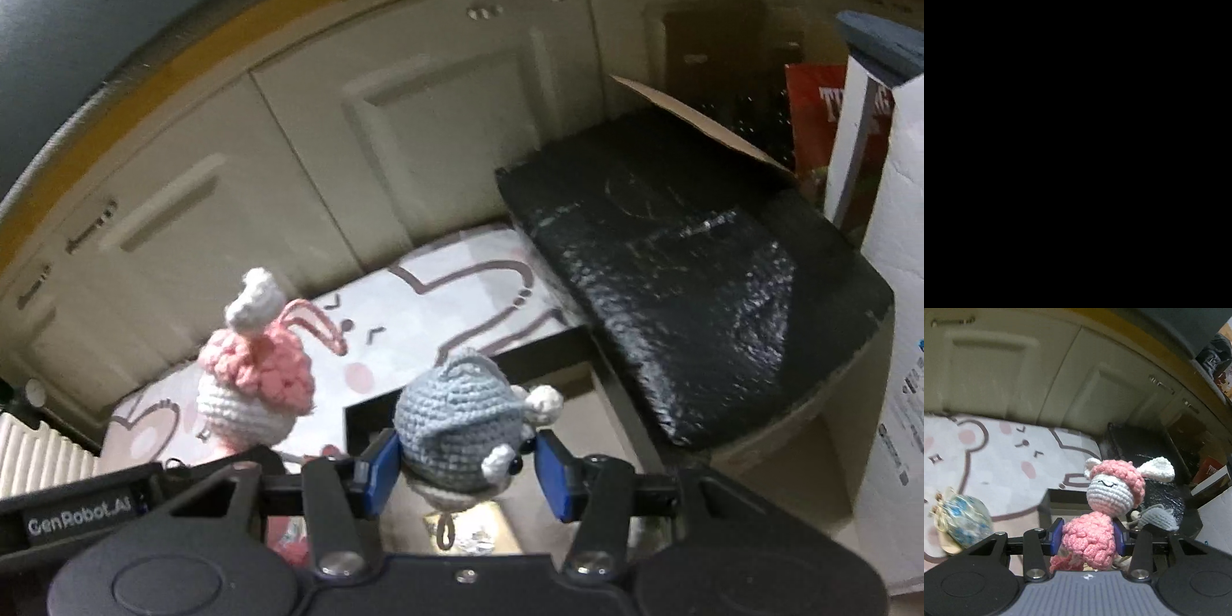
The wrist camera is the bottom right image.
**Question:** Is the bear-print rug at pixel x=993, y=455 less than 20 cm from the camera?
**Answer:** No

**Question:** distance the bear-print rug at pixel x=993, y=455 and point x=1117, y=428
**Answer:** Approx. 31.9 cm

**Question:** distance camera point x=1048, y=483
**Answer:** Approx. 38.1 cm

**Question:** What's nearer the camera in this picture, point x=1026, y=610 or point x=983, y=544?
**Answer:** Point x=1026, y=610

